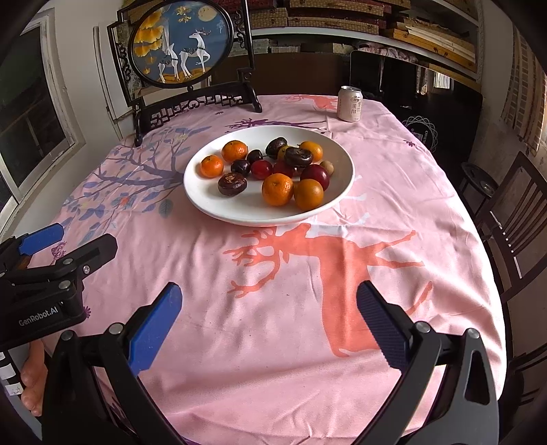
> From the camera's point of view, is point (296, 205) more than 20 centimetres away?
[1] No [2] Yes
[2] Yes
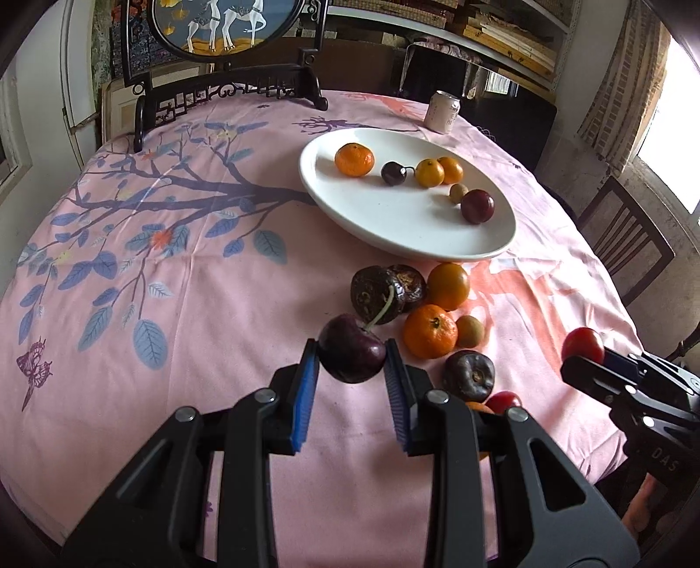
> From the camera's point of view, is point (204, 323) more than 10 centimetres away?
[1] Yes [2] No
[1] Yes
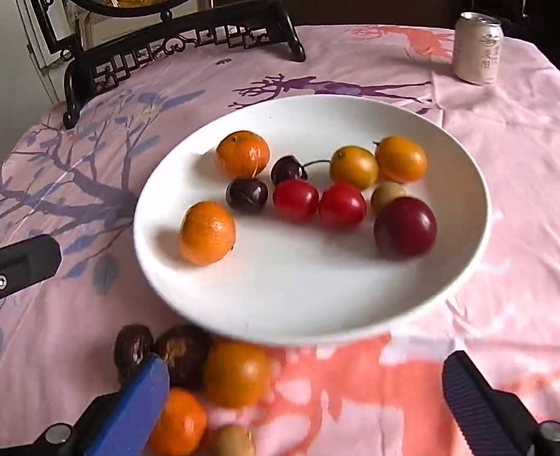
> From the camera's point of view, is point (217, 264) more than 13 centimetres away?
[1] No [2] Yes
[2] Yes
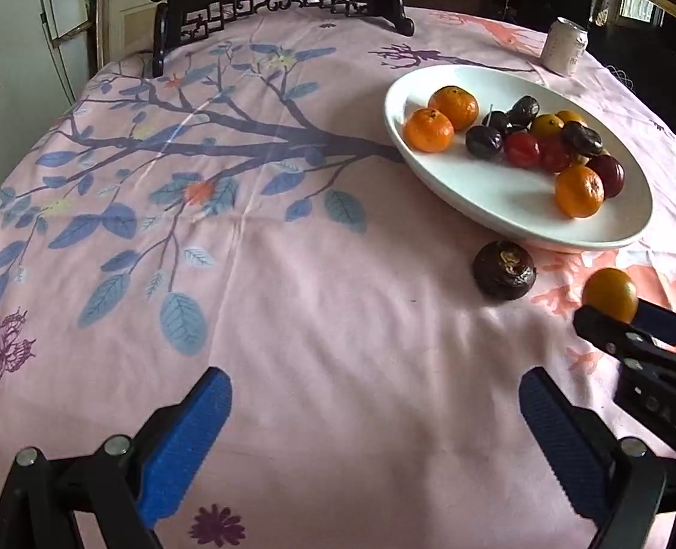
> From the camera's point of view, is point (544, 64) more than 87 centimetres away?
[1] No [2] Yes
[1] No
